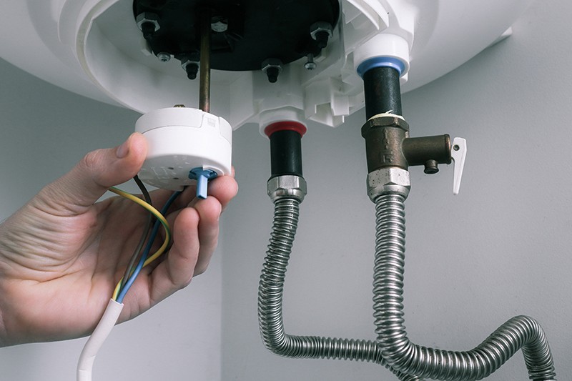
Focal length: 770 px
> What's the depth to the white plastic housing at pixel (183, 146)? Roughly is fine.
47 cm
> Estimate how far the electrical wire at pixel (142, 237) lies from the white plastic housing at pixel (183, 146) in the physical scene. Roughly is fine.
10 cm
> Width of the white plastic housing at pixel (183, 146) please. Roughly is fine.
5 cm
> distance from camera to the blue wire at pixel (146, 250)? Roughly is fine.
53 cm
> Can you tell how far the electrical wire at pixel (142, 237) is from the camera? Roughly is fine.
54 cm
